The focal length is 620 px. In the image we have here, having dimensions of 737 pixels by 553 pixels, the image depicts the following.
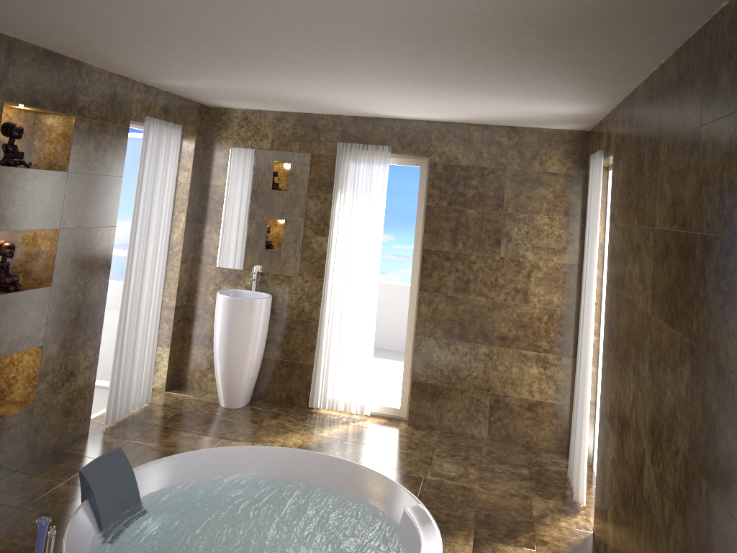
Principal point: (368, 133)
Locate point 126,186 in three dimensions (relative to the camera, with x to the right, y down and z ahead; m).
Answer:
(-2.15, 0.47, 5.51)

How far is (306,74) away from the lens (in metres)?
3.74

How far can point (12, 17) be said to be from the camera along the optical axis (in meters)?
2.99

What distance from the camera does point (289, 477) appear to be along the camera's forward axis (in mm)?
3762

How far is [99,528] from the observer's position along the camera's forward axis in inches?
119

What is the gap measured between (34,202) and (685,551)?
3559 mm

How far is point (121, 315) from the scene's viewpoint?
4536mm

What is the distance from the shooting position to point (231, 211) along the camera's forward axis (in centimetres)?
558

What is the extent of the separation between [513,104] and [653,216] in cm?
157

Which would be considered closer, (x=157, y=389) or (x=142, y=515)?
(x=142, y=515)

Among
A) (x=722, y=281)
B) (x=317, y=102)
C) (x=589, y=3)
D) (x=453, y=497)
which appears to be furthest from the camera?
(x=317, y=102)

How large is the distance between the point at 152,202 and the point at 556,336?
333 centimetres

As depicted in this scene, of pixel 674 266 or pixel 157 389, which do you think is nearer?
pixel 674 266

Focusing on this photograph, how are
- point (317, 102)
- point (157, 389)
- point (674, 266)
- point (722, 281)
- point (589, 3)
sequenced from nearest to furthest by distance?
point (722, 281), point (589, 3), point (674, 266), point (317, 102), point (157, 389)

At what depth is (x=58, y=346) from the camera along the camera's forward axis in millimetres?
3975

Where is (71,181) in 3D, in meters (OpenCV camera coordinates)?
(-1.90, 0.31, 3.99)

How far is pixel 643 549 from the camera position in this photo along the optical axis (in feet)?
8.06

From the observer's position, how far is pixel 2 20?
3072 millimetres

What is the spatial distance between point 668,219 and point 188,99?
4048mm

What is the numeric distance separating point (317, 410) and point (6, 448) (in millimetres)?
2361

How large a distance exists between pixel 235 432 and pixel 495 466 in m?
1.89

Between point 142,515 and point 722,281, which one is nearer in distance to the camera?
point 722,281

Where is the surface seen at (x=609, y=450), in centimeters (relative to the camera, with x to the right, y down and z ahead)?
(127, 168, 329)
